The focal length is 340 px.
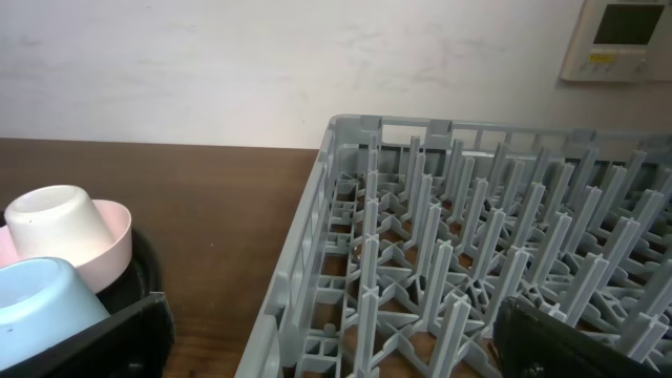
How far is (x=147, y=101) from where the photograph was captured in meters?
0.60

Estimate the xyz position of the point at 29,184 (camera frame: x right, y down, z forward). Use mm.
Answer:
(-440, -5, 490)

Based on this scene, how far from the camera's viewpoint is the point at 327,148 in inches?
14.62

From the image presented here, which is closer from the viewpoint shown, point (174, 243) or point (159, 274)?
point (159, 274)

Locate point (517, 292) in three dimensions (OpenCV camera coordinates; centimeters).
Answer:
(16.6, 9.4, 30.4)

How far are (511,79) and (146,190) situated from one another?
589 mm

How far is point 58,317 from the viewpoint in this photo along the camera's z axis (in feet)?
0.68

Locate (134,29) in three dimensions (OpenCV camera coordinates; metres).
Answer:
(-0.319, -0.254, 0.544)

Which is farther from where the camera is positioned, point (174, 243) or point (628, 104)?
point (628, 104)

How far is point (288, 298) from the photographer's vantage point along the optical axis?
208 mm

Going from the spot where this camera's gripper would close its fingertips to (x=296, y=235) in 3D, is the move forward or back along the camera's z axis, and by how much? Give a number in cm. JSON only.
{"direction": "forward", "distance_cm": 13.9}

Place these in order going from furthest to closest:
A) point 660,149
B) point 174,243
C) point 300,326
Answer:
point 660,149 > point 174,243 > point 300,326

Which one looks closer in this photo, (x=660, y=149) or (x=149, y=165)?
(x=660, y=149)

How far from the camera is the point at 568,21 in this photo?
0.51 m

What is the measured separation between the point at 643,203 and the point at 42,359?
1.712ft

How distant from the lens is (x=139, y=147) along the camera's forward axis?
61.8 cm

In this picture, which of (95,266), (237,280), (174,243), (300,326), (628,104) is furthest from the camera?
(628,104)

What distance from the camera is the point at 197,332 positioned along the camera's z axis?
0.28m

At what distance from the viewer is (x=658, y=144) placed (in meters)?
0.45

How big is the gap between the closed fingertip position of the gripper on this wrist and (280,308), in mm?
107

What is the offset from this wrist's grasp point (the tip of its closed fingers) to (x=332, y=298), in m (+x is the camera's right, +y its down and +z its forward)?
(0.000, 0.063, 0.205)

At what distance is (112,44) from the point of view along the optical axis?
55.5 cm

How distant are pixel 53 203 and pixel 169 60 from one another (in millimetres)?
362

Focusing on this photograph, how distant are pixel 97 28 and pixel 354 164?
1.544 feet

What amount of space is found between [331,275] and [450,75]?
40.4 cm

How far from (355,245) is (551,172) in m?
0.31

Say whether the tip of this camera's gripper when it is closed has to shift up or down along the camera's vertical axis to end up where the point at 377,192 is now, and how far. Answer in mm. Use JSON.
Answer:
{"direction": "up", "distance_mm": 28}
